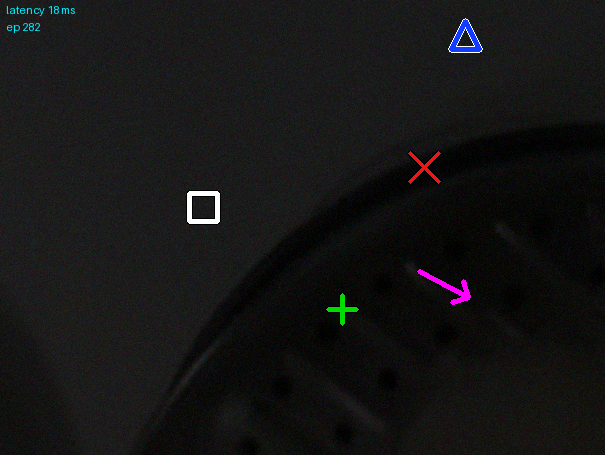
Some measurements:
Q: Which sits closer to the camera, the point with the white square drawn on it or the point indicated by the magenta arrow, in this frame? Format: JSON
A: {"answer": "point indicated by the magenta arrow"}
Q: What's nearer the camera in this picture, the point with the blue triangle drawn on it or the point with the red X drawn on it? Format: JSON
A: {"answer": "point with the red X drawn on it"}
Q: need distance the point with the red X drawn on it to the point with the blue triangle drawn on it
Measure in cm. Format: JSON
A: {"answer_cm": 17.0}
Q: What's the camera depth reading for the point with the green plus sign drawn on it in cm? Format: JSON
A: {"answer_cm": 31.1}
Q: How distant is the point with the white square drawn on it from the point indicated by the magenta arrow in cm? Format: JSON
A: {"answer_cm": 18.2}
